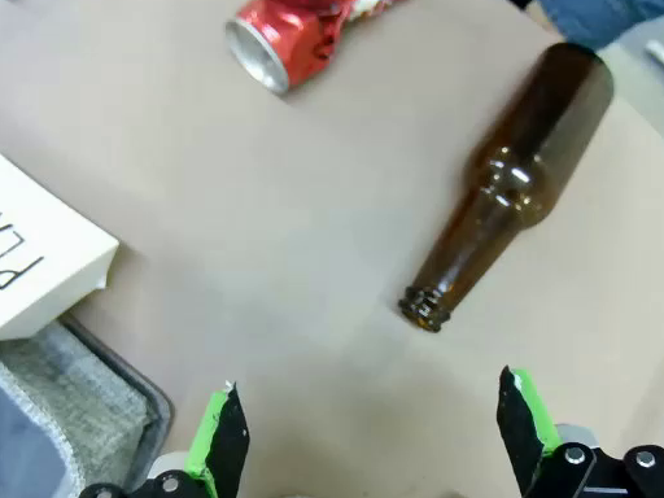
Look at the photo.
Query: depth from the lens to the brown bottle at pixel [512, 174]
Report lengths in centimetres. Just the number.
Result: 22.3
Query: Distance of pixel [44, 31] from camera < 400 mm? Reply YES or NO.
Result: YES
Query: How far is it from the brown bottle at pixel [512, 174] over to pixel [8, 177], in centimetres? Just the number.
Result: 26.2
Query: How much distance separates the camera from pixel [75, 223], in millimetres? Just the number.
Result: 211
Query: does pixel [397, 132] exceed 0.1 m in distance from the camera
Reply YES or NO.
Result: YES
